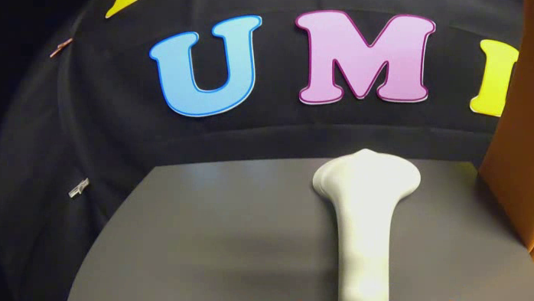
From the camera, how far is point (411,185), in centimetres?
24.2
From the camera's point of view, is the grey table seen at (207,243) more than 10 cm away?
yes
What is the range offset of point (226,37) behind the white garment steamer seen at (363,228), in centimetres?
44.0
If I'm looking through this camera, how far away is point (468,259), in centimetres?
14.8
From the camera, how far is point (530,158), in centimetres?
13.7
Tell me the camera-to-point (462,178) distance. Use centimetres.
26.7
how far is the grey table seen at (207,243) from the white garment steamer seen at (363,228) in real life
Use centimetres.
16.0
